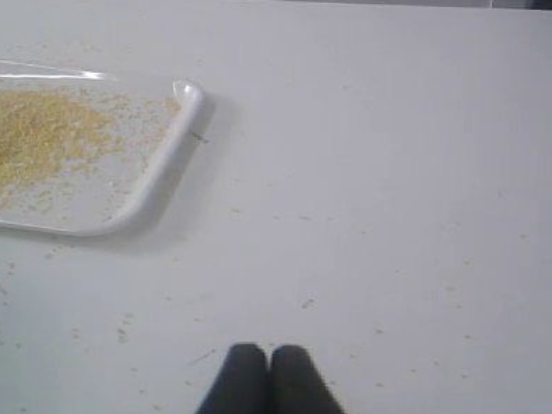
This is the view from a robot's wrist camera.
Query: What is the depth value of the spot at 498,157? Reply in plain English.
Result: The spot at 498,157 is at a depth of 0.463 meters.
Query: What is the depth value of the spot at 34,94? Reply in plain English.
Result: The spot at 34,94 is at a depth of 0.509 meters.
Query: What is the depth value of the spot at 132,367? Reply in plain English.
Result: The spot at 132,367 is at a depth of 0.309 meters.
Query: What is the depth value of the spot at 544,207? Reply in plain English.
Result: The spot at 544,207 is at a depth of 0.419 meters.
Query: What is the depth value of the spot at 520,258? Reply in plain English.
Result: The spot at 520,258 is at a depth of 0.380 meters.
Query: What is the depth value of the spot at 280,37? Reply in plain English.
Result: The spot at 280,37 is at a depth of 0.613 meters.
